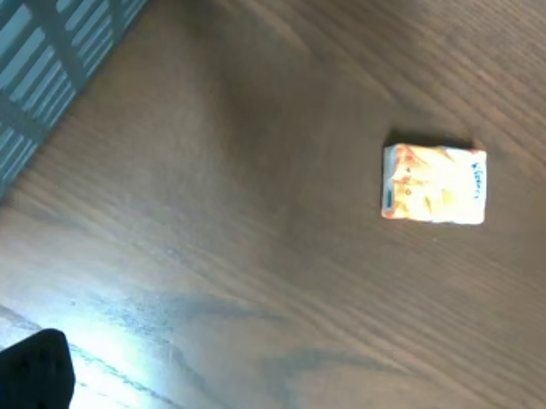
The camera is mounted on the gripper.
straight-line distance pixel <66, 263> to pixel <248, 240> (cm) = 11.7
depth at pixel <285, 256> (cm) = 37.3
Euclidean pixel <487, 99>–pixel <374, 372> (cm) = 23.1
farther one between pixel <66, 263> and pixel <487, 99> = pixel <487, 99>
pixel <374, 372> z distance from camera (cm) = 38.1
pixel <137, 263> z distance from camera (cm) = 35.6
